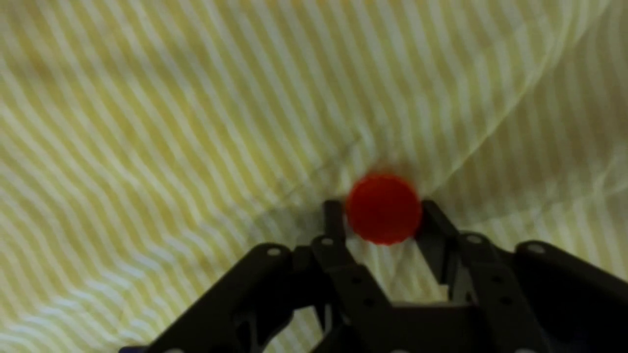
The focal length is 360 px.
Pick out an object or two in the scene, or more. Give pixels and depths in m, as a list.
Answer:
- round orange chip [383,210]: 0.151 m

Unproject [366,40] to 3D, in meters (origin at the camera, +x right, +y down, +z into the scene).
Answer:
(0.019, -0.051, 0.133)

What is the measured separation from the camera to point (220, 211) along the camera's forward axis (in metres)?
0.156

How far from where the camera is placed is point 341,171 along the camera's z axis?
0.152m

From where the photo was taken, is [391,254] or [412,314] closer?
[412,314]

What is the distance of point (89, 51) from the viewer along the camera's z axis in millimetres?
134

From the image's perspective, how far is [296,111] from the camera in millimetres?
141

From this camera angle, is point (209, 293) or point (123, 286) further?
point (123, 286)

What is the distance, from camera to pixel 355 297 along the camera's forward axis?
0.090m

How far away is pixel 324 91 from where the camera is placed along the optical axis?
0.452 feet

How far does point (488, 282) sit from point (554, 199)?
85 mm

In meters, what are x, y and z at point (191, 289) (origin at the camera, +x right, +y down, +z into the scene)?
(-0.059, 0.052, 0.170)

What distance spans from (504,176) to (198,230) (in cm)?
13.5

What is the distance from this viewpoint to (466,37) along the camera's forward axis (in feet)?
0.432

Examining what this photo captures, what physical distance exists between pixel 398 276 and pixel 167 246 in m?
0.107

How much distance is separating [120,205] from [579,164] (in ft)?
0.635

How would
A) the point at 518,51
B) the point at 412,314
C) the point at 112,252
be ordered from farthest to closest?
the point at 112,252 → the point at 518,51 → the point at 412,314

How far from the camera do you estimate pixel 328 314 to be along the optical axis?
10.7cm
